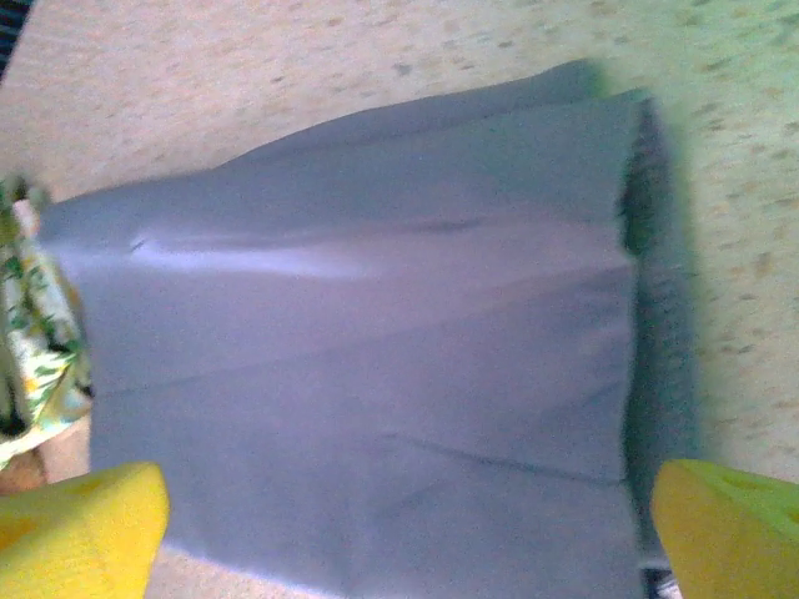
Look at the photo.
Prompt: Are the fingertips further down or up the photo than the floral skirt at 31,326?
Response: down

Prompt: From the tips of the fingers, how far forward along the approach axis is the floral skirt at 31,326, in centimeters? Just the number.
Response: 25

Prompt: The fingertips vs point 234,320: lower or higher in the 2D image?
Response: lower

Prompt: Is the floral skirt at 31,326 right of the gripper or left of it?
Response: left

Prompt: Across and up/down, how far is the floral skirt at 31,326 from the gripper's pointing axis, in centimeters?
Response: 28 to the left / 10 down

